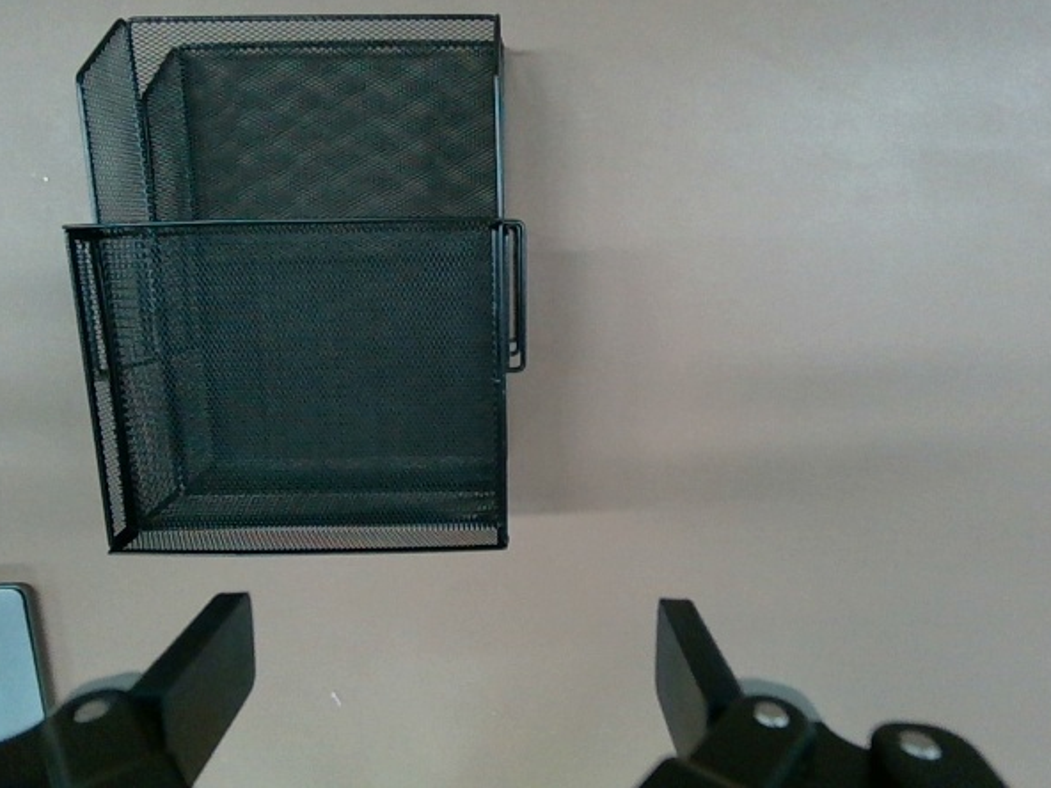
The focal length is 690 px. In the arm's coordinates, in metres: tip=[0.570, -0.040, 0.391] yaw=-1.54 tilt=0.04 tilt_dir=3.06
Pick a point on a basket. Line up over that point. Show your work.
Basket: pixel (299, 291)
Where the gripper would land: (490, 367)
Gap right in the image ≈ -0.148 m
Gap up in the image ≈ 0.062 m
Image right, in the arm's axes = (cos(yaw), sin(yaw)) = (cos(-1.54), sin(-1.54)) = (0.031, -1.000)
Image up, in the arm's axes = (-sin(yaw), cos(yaw)) = (1.000, 0.031)
Move = gap right × image right + gap up × image up = -0.148 × (0.031, -1.000) + 0.062 × (1.000, 0.031) = (0.057, 0.150) m
New position = tip + move = (0.570, -0.040) + (0.057, 0.150) = (0.627, 0.110) m
Length of the move = √(0.057² + 0.150²) = 0.160 m
Lined up to begin with (within 0.02 m)? 0.160 ≥ 0.02, so no
